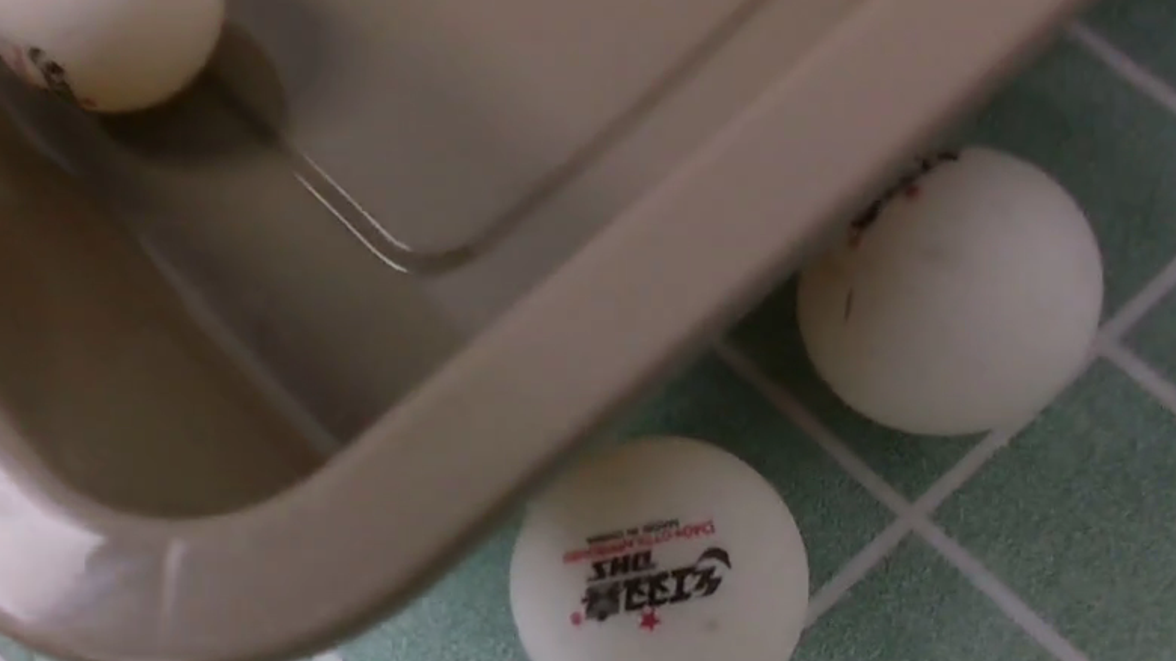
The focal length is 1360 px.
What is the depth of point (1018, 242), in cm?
14.5
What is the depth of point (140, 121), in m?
0.212
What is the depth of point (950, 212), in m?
0.148
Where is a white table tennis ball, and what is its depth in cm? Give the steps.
Location: (949, 308)
Opposite edges: (848, 404), (1072, 202)
Span in pixels = sqrt((1072 - 848)^2 + (404 - 202)^2) = 302 px
Physical span ≈ 3.3 cm
Distance from the camera = focal length * physical span / span in pixels = 1360 * 3.3 / 302 = 14.9 cm
